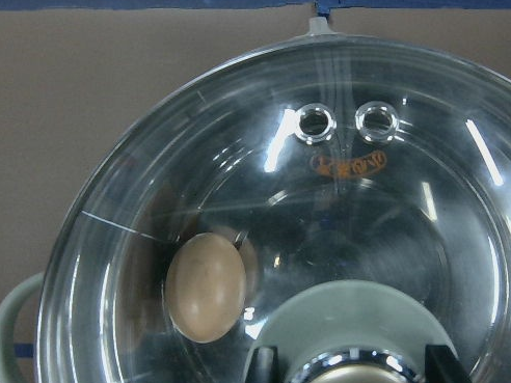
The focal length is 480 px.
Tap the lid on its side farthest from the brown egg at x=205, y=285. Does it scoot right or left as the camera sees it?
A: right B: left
B
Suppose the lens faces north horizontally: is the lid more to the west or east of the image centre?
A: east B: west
A
